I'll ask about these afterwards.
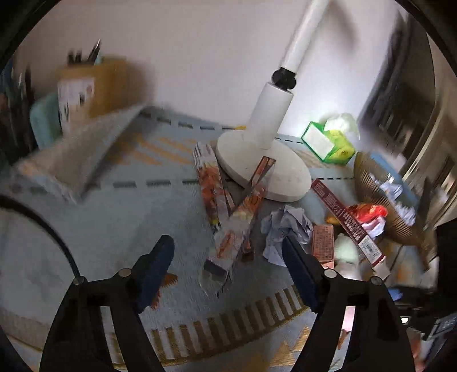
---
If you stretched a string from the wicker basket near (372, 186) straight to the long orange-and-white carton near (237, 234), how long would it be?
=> approximately 0.261 meters
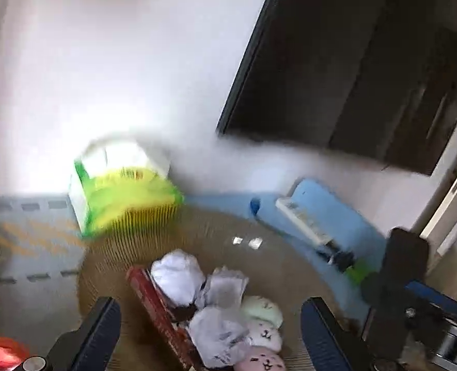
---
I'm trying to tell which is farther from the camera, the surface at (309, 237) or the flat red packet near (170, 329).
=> the surface at (309, 237)
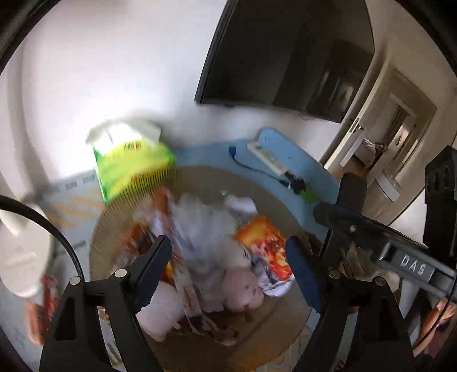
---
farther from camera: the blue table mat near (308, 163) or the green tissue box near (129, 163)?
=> the blue table mat
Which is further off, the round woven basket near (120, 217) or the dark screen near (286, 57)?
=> the dark screen
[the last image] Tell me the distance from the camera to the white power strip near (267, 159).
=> approximately 0.438 meters
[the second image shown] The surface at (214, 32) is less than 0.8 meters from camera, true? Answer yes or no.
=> yes
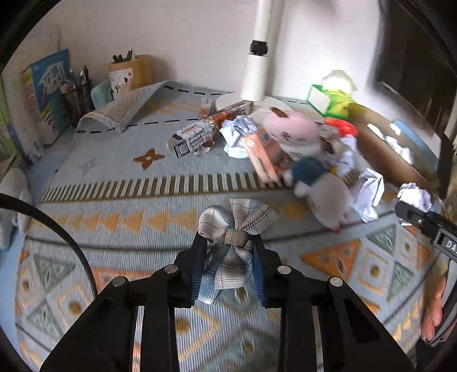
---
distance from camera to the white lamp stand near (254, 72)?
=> approximately 0.263 meters
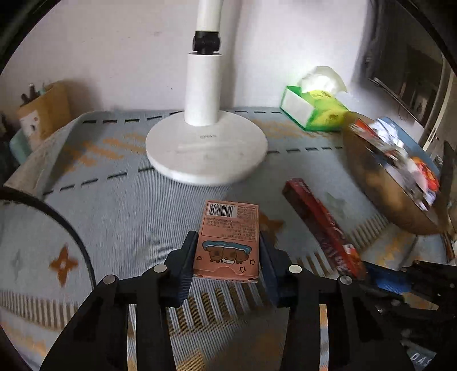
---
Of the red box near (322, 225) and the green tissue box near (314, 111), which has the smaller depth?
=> the red box
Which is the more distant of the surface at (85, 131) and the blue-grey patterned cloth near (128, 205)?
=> the surface at (85, 131)
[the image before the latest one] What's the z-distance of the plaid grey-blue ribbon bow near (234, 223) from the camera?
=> approximately 0.121 meters
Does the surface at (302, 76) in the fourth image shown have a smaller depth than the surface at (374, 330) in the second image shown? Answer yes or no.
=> no
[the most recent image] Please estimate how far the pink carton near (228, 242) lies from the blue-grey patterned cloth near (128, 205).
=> approximately 0.104 meters
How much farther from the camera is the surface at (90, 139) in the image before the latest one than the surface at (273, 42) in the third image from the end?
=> 0.044 meters
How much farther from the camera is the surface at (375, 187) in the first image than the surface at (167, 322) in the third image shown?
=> 0.101 meters
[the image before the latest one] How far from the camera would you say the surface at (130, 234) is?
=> approximately 0.139 meters
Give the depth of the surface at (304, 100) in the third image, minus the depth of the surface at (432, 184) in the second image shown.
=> -0.934 meters
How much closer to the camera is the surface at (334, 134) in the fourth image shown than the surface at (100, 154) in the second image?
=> 0.205 meters
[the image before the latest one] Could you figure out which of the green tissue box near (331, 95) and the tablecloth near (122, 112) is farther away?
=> the green tissue box
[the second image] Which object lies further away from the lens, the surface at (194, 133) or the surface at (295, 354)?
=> the surface at (194, 133)
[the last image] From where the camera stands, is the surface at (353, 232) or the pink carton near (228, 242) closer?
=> the pink carton near (228, 242)
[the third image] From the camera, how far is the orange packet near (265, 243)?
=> approximately 0.178 meters
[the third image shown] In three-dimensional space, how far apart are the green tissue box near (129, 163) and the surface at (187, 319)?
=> approximately 0.207 meters
